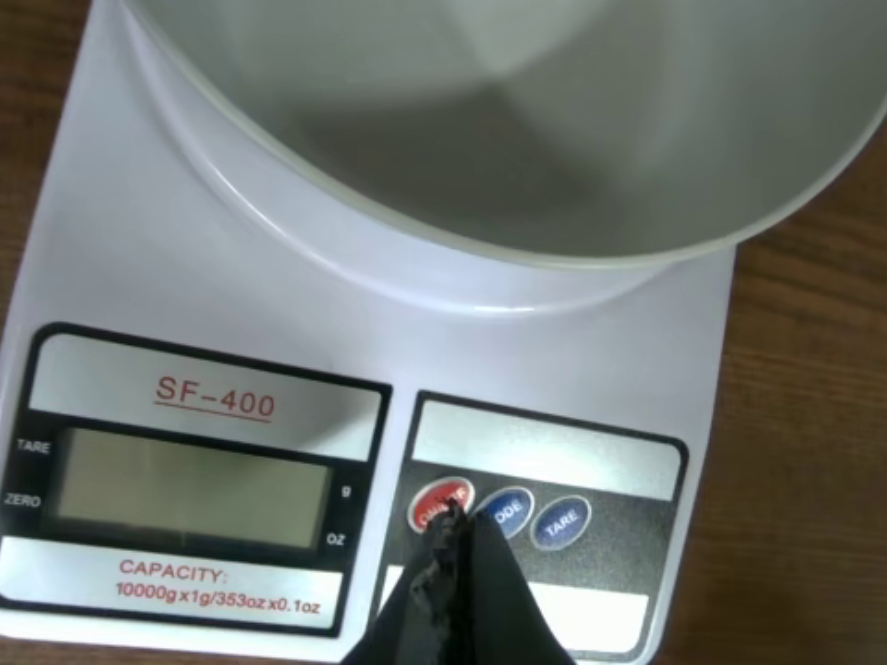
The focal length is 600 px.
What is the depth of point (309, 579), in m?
0.127
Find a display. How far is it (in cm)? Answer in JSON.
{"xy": [145, 483], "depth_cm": 11.8}
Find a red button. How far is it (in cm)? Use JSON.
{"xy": [448, 488], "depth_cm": 13.3}
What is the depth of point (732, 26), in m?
0.116
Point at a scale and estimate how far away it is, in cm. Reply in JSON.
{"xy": [283, 375], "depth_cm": 12.3}
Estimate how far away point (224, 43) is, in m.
0.099
